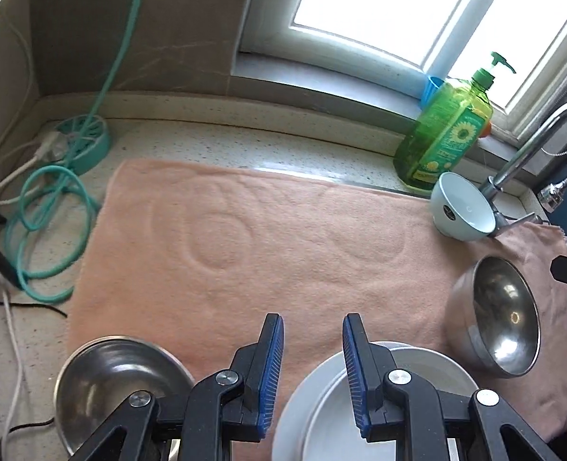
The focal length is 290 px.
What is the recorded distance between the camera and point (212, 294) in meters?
0.25

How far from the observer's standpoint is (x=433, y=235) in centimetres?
37.4

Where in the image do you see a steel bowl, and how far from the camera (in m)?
(115, 383), 0.163 m

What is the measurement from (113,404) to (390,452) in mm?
234

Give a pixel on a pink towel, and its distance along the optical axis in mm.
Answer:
[243,240], 295 mm

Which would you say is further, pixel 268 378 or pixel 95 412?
pixel 95 412

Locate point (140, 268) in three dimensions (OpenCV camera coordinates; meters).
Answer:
(-0.134, 0.033, 0.248)

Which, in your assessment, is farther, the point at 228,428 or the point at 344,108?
the point at 344,108

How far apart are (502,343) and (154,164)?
47.7cm

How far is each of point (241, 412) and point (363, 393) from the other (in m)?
0.03

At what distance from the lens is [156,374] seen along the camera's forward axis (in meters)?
0.17

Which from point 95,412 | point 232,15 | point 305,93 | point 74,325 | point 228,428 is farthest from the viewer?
point 305,93

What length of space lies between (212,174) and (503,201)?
0.67 metres

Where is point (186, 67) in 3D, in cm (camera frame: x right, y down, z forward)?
(-14.9, -24.3, 37.1)

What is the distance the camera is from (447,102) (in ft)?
1.18

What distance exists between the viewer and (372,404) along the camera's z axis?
0.216 ft

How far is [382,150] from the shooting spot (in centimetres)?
50.8

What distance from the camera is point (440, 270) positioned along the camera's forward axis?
1.103 feet

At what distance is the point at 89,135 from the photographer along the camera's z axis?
0.34m
